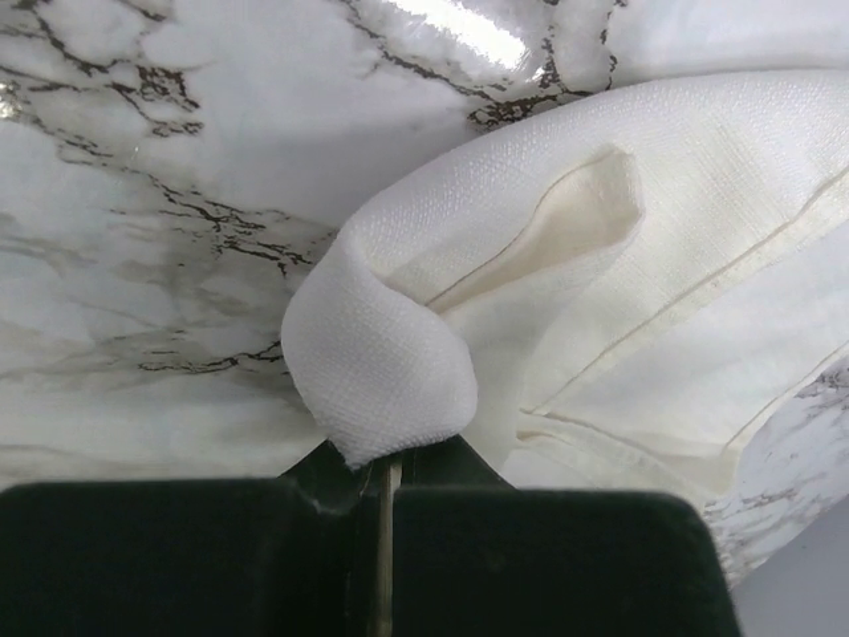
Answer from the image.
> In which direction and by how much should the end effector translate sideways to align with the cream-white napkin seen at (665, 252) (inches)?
3.2 in to the right
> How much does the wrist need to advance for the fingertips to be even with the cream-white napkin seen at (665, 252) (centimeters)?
4.1 cm
